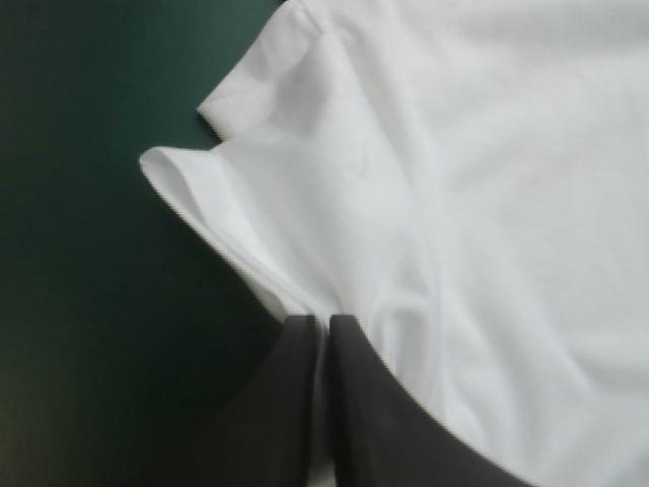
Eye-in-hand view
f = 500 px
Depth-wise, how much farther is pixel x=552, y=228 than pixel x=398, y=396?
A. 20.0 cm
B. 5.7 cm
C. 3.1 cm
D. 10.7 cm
D.
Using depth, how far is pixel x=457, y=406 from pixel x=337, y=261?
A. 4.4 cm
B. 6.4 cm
B.
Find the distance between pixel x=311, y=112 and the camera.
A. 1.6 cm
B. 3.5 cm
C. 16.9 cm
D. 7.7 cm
C.
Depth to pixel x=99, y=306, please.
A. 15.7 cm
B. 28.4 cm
A.
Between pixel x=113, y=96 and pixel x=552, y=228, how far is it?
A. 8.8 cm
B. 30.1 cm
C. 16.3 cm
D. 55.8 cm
C.
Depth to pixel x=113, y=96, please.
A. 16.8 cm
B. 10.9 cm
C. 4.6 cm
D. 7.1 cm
A.
